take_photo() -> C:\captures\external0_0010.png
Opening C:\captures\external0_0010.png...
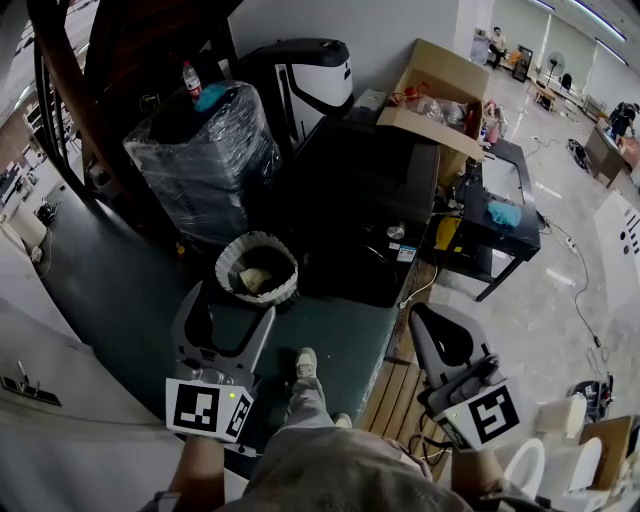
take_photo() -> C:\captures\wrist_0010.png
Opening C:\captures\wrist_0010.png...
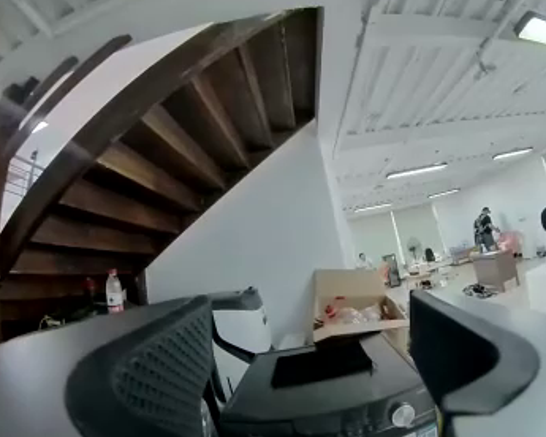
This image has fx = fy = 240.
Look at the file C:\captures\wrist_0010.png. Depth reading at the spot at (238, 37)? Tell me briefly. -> 0.86 metres or so.
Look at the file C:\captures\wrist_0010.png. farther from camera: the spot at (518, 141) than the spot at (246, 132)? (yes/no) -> Yes
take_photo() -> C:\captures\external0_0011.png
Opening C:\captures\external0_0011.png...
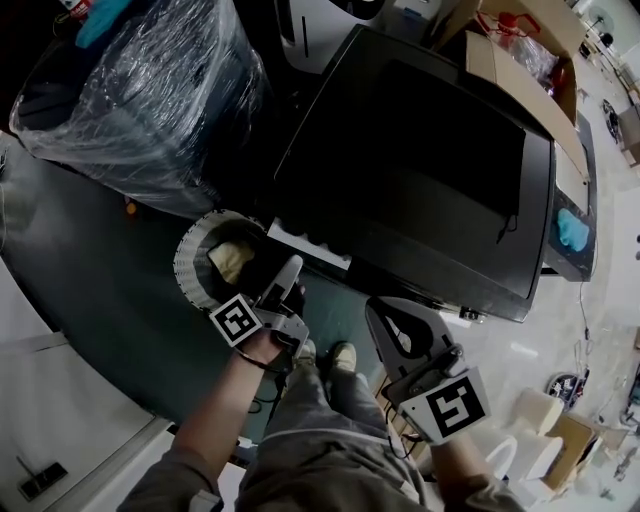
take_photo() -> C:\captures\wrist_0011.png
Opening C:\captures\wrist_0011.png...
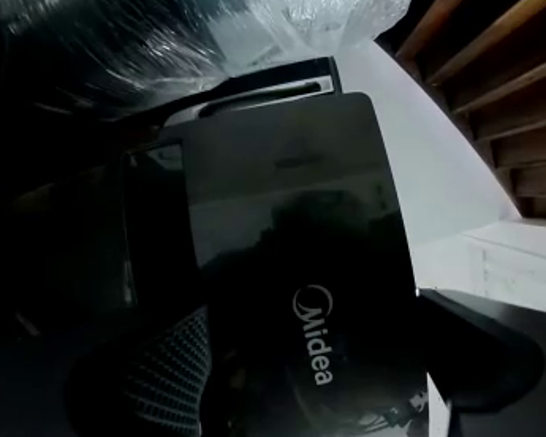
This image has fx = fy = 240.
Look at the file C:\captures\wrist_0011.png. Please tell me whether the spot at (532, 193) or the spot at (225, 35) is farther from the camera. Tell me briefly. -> Probably the spot at (532, 193).
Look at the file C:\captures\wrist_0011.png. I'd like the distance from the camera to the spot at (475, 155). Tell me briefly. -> Close to 1.25 metres.
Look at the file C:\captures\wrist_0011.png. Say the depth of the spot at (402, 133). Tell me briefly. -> Looks like 1.32 metres.
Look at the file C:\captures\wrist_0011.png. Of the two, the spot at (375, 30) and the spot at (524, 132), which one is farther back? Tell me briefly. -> Looks like the spot at (524, 132).
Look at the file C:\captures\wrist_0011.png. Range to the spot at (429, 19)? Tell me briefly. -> It's roughly 0.80 metres from the lens.
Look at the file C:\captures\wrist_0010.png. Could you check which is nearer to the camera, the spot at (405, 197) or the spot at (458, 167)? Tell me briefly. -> That's the spot at (458, 167).
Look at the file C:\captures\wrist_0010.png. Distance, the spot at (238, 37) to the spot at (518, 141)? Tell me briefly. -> roughly 5.35 metres
